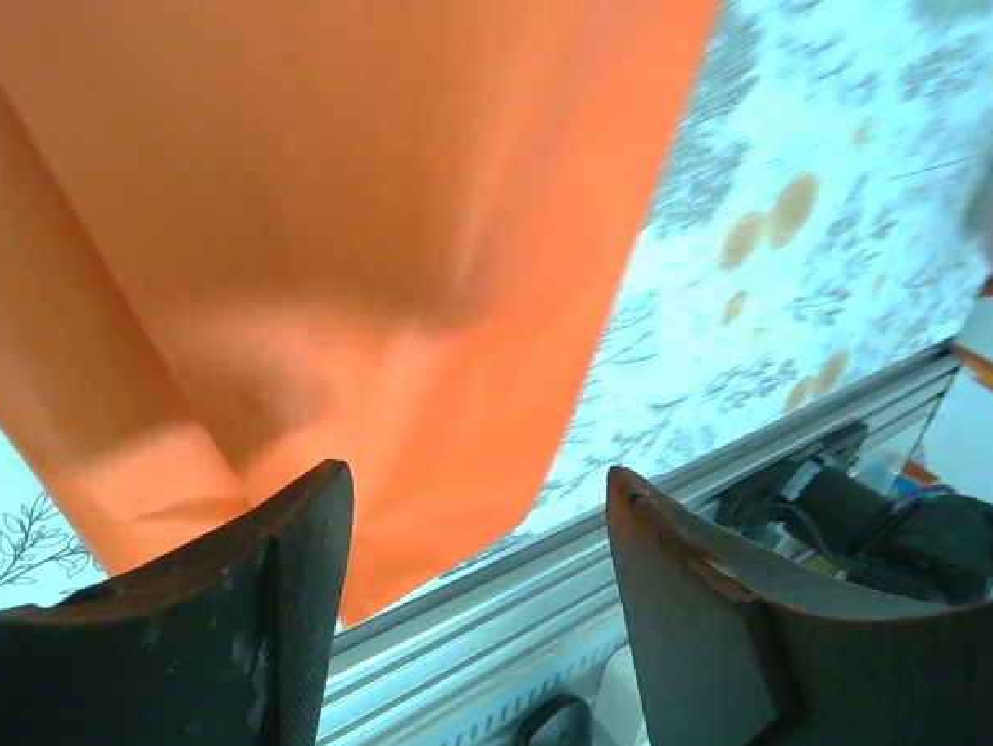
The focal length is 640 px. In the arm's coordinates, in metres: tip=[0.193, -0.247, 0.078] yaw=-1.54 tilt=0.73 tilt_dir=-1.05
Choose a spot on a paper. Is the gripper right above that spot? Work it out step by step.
Paper: at (331, 230)
Where the gripper would land: (357, 377)
Error right in the picture ≈ -0.002 m
Error up in the picture ≈ 0.043 m
Picture right, in the arm's axes = (cos(yaw), sin(yaw)) = (cos(-1.54), sin(-1.54)) = (0.031, -1.000)
Picture up, in the arm's axes = (-sin(yaw), cos(yaw)) = (1.000, 0.031)
Move = error right × picture right + error up × picture up = -0.002 × (0.031, -1.000) + 0.043 × (1.000, 0.031) = (0.043, 0.003) m
New position = tip + move = (0.193, -0.247) + (0.043, 0.003) = (0.236, -0.244) m
Length of the move = √(0.043² + 0.003²) = 0.043 m
Lined up (within 0.02 m)? 0.043 ≥ 0.02, so no
